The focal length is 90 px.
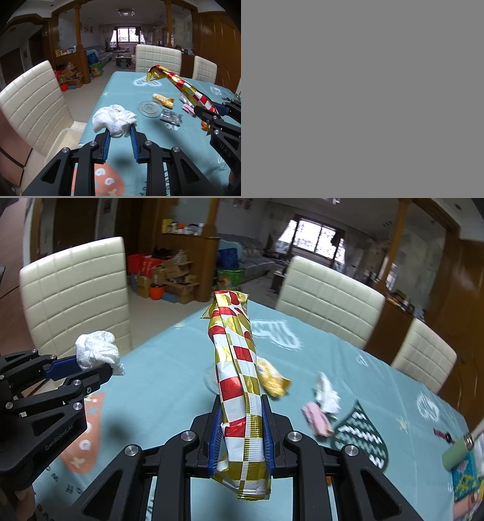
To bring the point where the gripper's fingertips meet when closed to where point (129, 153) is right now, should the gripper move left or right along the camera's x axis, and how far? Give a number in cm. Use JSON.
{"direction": "right", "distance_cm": 2.0}

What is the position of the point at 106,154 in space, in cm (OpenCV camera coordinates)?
(-1.3, 4.7, 7.3)

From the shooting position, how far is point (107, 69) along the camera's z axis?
3.023m

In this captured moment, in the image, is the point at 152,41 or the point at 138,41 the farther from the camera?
the point at 138,41

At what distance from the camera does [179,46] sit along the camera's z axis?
5.503 ft

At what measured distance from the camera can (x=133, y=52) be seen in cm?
519.7

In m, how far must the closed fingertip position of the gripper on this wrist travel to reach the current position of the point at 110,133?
0.031

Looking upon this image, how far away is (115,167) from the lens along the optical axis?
162mm

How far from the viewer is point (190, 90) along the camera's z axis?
115 millimetres

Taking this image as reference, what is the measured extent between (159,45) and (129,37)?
208.6cm

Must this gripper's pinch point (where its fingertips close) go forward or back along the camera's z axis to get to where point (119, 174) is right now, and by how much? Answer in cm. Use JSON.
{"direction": "forward", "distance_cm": 1.9}

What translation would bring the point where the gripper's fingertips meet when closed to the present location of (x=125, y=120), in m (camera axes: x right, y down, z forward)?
(0.006, -0.013, -0.020)

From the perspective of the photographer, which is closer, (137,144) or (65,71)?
(137,144)

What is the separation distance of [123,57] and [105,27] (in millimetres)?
3363

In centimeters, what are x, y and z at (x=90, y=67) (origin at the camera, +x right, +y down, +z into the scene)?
(-83.8, -98.2, 233.9)

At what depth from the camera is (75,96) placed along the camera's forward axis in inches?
69.90

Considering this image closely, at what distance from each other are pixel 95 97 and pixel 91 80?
2.912 feet

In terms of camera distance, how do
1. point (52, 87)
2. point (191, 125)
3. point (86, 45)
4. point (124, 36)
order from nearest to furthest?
point (191, 125), point (52, 87), point (86, 45), point (124, 36)

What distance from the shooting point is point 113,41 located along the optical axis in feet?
15.820

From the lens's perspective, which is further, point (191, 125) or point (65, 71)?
point (65, 71)

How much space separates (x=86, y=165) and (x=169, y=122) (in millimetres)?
273

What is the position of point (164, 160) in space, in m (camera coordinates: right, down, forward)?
(0.038, 0.050, 0.061)

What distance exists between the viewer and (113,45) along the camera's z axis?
5.010 m

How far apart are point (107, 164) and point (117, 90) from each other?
31.1 cm

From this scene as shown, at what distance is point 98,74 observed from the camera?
99.06 inches

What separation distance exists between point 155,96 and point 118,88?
176mm

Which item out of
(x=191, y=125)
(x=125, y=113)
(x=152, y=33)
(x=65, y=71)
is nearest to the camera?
(x=125, y=113)
